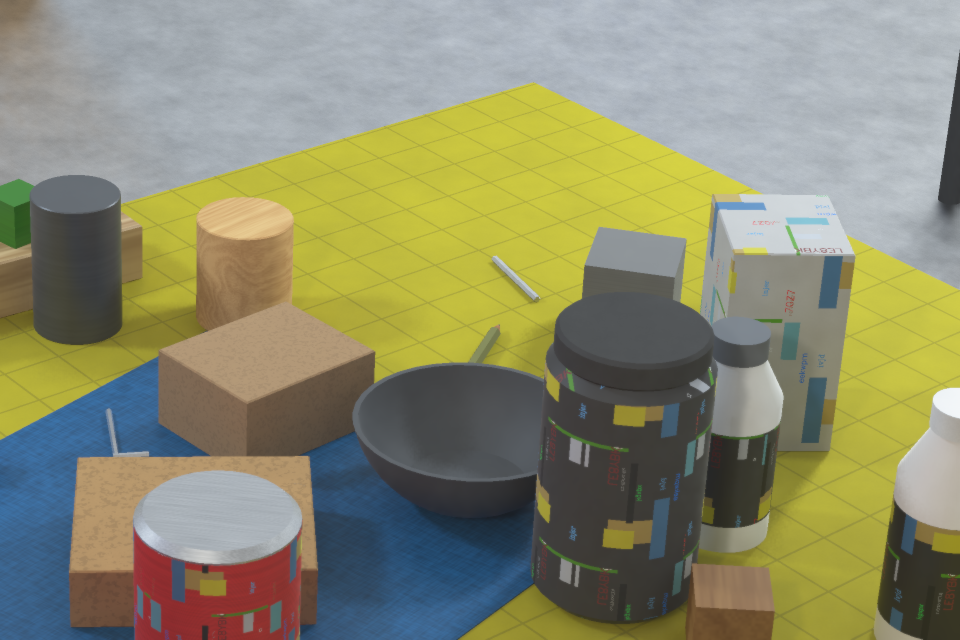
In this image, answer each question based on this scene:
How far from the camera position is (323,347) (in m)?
1.421

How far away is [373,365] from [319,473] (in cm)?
7.0

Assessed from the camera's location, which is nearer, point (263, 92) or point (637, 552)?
point (637, 552)

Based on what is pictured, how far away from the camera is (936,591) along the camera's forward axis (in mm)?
1248

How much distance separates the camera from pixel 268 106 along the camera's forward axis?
10.928 feet

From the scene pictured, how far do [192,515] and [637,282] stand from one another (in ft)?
1.431

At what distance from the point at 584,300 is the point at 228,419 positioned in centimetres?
22.3

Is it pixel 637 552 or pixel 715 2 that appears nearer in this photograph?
pixel 637 552

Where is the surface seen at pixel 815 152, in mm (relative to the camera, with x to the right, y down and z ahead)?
(420, -210, 3293)

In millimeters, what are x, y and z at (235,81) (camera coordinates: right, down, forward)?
(-316, -308, 3396)

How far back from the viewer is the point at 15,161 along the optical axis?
3.147 metres

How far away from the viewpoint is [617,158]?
1.775 metres

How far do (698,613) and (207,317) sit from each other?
41.0cm

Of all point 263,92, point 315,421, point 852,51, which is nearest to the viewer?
point 315,421

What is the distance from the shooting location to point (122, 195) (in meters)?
3.079

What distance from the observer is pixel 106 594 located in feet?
4.104

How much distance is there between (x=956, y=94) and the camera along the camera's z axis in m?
3.116
